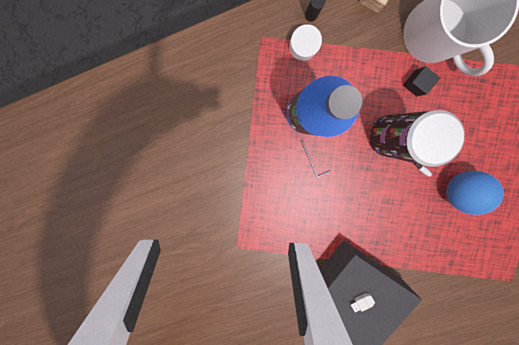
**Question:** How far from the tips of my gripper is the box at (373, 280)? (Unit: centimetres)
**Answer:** 37.8

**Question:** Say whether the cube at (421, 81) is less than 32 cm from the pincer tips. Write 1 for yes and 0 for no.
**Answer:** 0

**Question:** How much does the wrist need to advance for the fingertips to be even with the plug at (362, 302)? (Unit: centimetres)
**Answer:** 15.3

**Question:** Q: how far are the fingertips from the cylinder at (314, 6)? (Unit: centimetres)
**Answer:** 36.9

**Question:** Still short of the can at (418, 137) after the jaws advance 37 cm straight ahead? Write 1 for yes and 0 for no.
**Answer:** 0

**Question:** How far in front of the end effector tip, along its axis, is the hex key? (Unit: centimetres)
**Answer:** 29.8

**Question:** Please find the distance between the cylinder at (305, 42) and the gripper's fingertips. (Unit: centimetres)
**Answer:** 36.3

